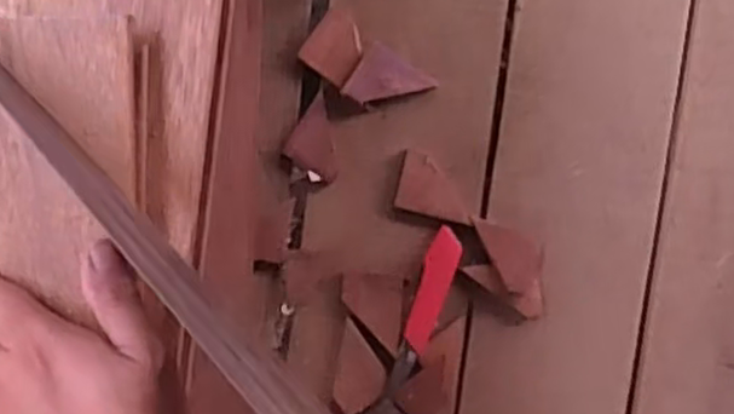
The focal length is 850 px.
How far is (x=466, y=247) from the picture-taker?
3.026 ft

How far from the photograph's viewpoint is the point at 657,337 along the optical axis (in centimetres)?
95.4

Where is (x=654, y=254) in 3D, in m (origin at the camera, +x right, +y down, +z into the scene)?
(0.306, 0.050, 0.947)

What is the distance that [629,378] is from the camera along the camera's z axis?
0.956 meters

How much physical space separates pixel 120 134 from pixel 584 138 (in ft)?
2.107

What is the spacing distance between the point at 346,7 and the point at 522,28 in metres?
0.185

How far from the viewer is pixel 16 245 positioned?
1.284ft

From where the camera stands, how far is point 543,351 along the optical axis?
947 millimetres

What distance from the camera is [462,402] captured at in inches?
37.56

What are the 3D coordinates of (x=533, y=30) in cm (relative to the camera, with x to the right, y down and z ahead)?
(17.2, -18.4, 90.5)

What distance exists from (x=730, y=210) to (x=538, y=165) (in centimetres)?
20.3

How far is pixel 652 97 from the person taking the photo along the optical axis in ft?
3.023

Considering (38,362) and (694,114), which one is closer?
(38,362)

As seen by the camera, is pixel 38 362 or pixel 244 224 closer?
pixel 38 362

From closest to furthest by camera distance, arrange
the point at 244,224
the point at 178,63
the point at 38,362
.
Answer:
the point at 38,362
the point at 178,63
the point at 244,224

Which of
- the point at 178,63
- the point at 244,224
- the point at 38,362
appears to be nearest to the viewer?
the point at 38,362

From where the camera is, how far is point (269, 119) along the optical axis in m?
0.899

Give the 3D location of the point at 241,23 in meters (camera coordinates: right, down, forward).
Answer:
(-0.130, -0.188, 0.861)

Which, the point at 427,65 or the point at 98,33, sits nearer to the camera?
the point at 98,33

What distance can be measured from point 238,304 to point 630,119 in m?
0.457

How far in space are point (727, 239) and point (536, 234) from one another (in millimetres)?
198

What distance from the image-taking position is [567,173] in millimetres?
931

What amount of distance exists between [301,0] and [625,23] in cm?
33.7
